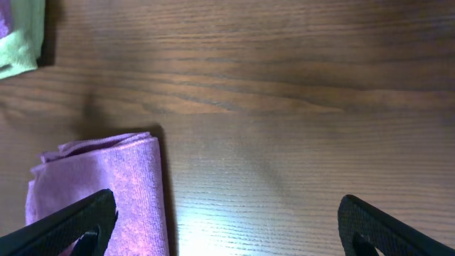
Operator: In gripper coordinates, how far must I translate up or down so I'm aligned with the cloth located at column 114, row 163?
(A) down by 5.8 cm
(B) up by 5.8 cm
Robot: (A)
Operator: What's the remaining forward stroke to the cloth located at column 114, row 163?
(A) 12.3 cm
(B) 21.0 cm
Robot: (A)
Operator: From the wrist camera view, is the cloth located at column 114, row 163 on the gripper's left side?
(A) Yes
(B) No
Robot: (A)
